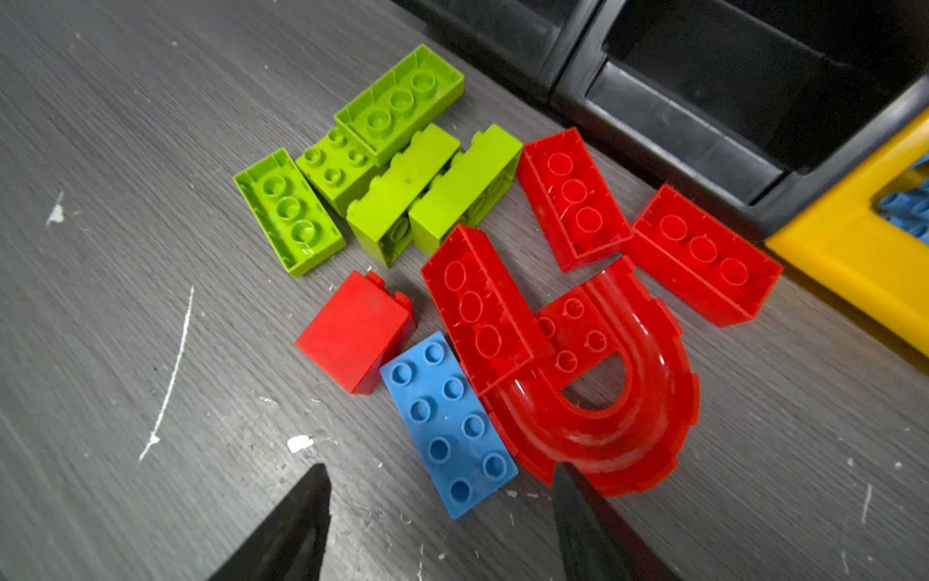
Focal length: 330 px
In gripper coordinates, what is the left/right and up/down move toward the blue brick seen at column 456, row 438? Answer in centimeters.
right by 0.6 centimeters, down by 2.3 centimeters
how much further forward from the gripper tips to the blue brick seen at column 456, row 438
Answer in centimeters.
3.2 centimeters
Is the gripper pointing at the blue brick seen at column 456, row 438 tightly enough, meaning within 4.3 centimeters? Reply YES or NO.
YES
